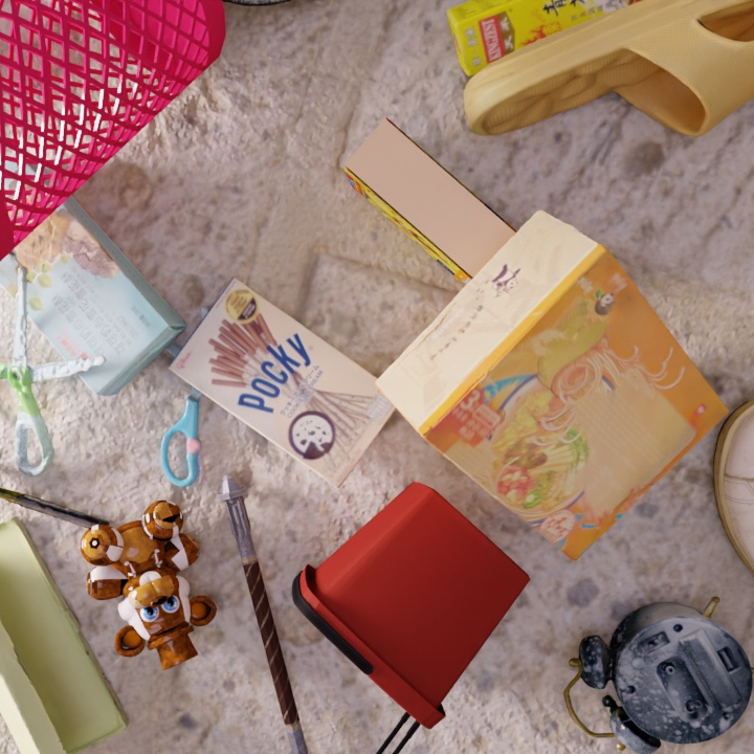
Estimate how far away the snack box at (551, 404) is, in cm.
60.8
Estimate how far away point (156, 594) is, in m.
0.665
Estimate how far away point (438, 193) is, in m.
0.624
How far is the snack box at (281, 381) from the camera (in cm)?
68.9
